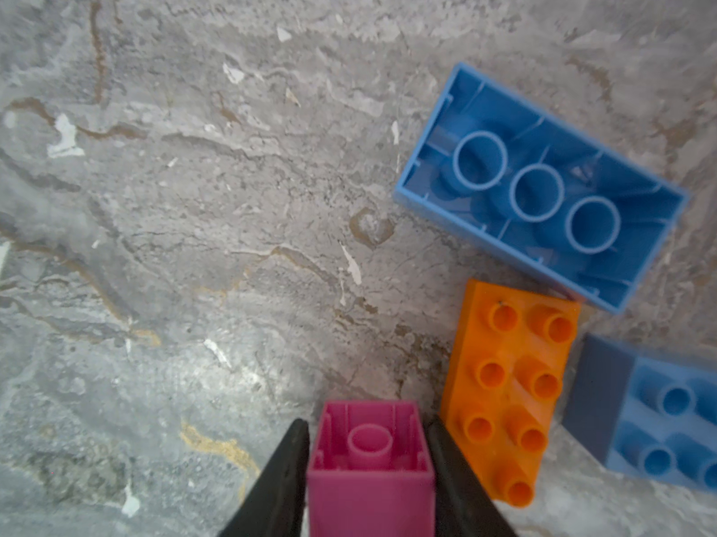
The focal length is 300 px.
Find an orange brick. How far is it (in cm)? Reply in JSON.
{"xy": [509, 390], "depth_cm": 9.3}
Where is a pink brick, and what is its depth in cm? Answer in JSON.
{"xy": [370, 479], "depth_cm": 7.2}
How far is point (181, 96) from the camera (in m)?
0.097
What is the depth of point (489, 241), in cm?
7.6
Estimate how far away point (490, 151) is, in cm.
7.6
